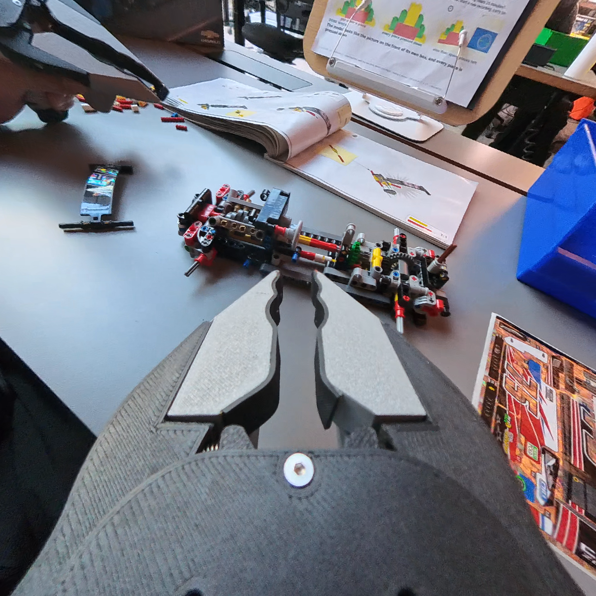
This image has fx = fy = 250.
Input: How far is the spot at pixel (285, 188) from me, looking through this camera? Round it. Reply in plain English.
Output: The spot at pixel (285, 188) lies at roughly 32 centimeters from the camera.
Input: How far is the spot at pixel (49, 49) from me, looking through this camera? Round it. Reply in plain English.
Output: The spot at pixel (49, 49) lies at roughly 23 centimeters from the camera.
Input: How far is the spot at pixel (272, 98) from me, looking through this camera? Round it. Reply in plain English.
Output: The spot at pixel (272, 98) lies at roughly 43 centimeters from the camera.
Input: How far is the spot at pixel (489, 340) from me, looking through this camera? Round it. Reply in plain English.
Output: The spot at pixel (489, 340) lies at roughly 22 centimeters from the camera.
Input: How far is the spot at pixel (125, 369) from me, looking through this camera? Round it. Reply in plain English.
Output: The spot at pixel (125, 369) lies at roughly 16 centimeters from the camera.
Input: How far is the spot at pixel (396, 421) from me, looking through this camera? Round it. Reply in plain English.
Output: The spot at pixel (396, 421) lies at roughly 6 centimeters from the camera.
